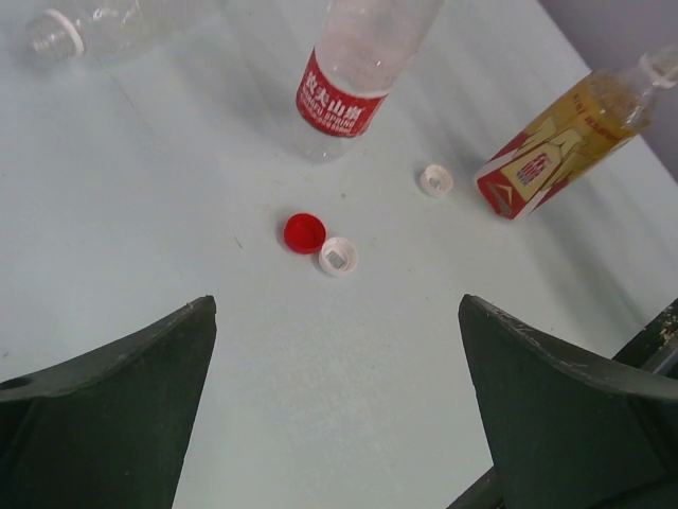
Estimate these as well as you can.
Q1. So that the arms' paths don't cross, which object should the right-hand arm in the image handle, the red cap at pixel [304, 230] or the labelled bottle at pixel [601, 113]?
A1. the labelled bottle

Q2. In the camera image, which one lacks the other on its left side: the labelled bottle at pixel [601, 113] or the red cap at pixel [304, 230]?
A2. the red cap

